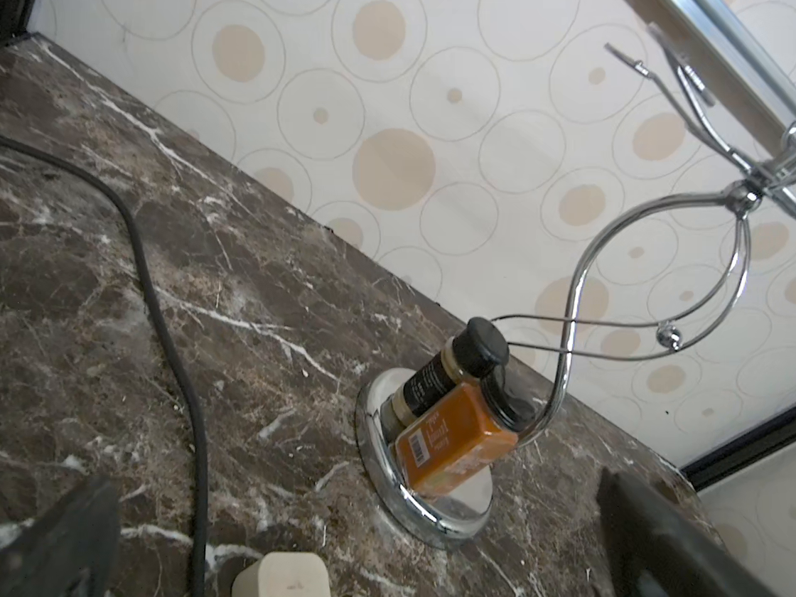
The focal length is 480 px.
**Along the line the hand is pointing, how far ahead of the fingertips does the cream power strip at x=283, y=595 lie? In inches, please. Roughly is fine.**
3 inches

**What left-right shift would put the TCP in line with the orange spice bottle at x=463, y=436? In inches, please. Roughly is fine.**
right: 3 inches

**How far is the orange spice bottle at x=463, y=436 beyond where the jaws currently end, along the gripper axis? In inches, please. Roughly is fine.**
7 inches

**lateral/vertical alignment correction for the cream power strip at x=283, y=595
In inches, please. Roughly is fine.**
left: 1 inch; down: 7 inches

